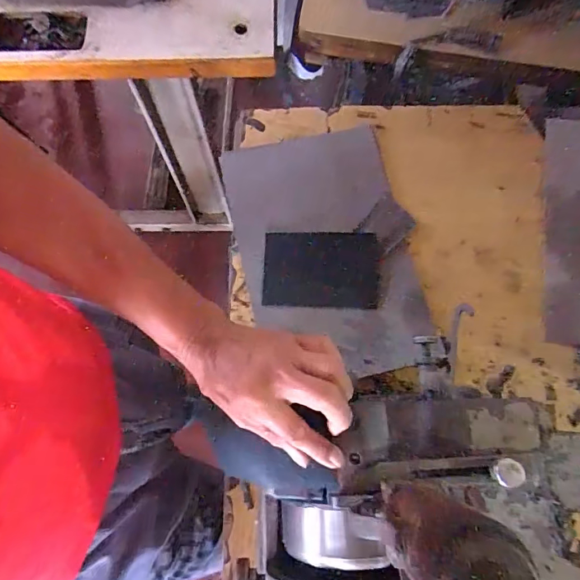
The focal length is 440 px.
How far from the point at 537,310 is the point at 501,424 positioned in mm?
235

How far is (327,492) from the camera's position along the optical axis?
33.3 centimetres

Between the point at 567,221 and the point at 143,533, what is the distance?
60.2cm

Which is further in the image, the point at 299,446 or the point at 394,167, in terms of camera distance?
the point at 394,167

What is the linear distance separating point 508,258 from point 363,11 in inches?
18.30

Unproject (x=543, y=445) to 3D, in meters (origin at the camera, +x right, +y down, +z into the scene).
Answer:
(0.196, 0.120, 0.342)

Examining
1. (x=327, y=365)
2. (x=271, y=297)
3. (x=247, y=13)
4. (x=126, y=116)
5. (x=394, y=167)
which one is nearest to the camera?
(x=327, y=365)

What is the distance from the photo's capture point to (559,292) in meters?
0.53

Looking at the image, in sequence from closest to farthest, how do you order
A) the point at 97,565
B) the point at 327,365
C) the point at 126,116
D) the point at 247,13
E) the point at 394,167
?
the point at 327,365 → the point at 97,565 → the point at 394,167 → the point at 247,13 → the point at 126,116

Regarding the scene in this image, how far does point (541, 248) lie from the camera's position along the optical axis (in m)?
0.54

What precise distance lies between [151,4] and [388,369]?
0.64 metres

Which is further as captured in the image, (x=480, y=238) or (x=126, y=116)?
(x=126, y=116)

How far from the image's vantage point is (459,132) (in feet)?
1.89

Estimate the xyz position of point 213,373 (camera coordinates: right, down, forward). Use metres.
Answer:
(-0.058, 0.063, 0.333)

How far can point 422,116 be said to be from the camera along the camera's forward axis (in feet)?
1.90

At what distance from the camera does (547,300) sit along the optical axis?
1.723 feet

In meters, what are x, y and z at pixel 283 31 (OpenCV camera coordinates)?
(-0.017, -0.695, 1.187)

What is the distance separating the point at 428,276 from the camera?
535 millimetres

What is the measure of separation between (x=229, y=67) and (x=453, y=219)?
0.40 m

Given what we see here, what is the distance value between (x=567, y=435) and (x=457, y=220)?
291 millimetres

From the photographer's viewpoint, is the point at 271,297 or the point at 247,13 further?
the point at 247,13

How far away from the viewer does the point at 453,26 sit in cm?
65.2

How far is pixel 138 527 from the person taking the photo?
0.44 m
